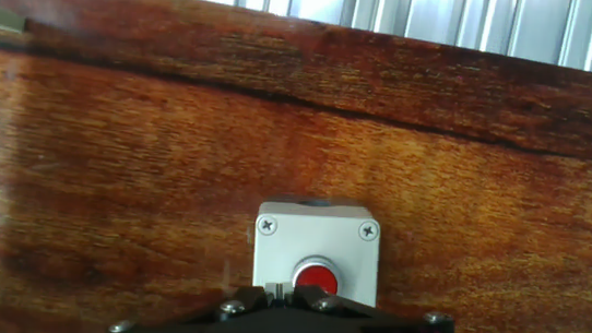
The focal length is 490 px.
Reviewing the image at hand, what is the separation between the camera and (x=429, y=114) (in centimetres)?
38.9

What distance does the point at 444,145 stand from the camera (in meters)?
0.391

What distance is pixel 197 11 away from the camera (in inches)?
14.93

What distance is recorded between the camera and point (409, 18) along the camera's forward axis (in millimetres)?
385

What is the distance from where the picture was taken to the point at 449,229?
0.396 m

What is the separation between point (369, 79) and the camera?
1.267 ft

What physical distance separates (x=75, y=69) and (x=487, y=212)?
342 millimetres

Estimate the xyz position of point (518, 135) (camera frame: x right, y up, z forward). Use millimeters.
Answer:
(175, 24, 392)

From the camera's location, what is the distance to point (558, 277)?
15.78 inches

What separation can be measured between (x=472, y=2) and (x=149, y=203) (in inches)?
11.74

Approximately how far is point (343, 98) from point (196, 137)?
0.120 meters

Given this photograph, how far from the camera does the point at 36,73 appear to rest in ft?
1.247

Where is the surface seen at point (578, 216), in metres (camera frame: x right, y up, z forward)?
(0.224, -0.040, 0.398)

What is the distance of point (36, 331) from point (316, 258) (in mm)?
245

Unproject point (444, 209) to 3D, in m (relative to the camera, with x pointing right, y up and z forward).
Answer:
(0.117, -0.034, 0.395)

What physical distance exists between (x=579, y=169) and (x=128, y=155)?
0.356 meters

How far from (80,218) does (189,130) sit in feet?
0.365

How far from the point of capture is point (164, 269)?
394 mm

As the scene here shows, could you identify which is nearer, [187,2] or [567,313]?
[187,2]
